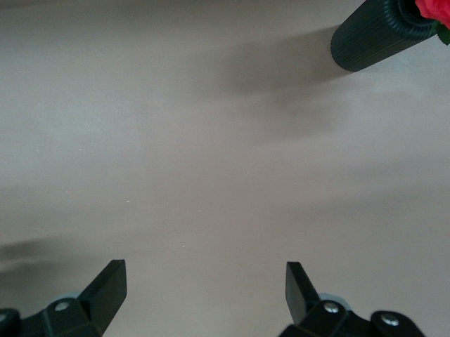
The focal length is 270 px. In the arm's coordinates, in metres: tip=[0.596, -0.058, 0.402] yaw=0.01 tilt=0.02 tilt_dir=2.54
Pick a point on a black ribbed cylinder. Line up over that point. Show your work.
Black ribbed cylinder: pixel (372, 35)
Going straight down, the gripper lands at: (222, 178)
Gap right in the image ≈ 0.226 m
Gap up in the image ≈ 0.228 m
Image right, in the arm's axes = (cos(yaw), sin(yaw)) = (cos(0.01), sin(0.01)) = (1.000, 0.010)
Image up, in the arm's axes = (-sin(yaw), cos(yaw)) = (-0.010, 1.000)
Move = gap right × image right + gap up × image up = 0.226 × (1.000, 0.010) + 0.228 × (-0.010, 1.000) = (0.224, 0.230) m
Goal = tip + move = (0.596, -0.058) + (0.224, 0.230) = (0.820, 0.172) m
Distance to move = √(0.224² + 0.230²) = 0.321 m
Already lined up (within 0.02 m)? 0.321 ≥ 0.02, so no
